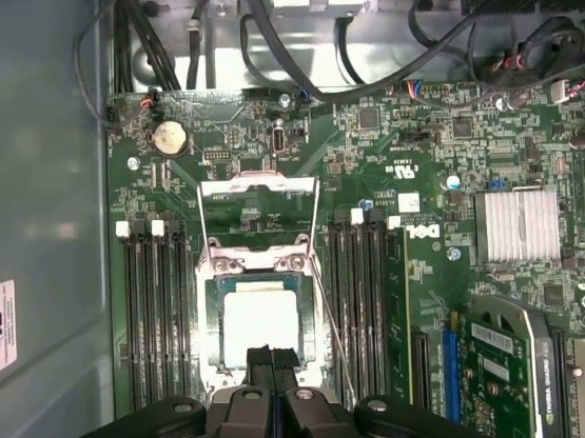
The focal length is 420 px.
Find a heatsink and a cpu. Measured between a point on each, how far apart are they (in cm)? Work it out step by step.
Heatsink: at (514, 224), depth ≈ 25.1 cm
Cpu: at (259, 331), depth ≈ 24.9 cm
Gap across the image ≈ 16.7 cm
Depth gap = 25.1 - 24.9 = 0.2 cm
Straight-line distance = √(gap across the image² + depth gap²) = √(16.7² + 0.2²) = 16.7 cm
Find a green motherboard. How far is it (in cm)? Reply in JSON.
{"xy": [417, 138], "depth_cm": 25.7}
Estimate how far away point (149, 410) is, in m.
0.102
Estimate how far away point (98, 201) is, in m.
0.251
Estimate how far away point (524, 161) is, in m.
0.261
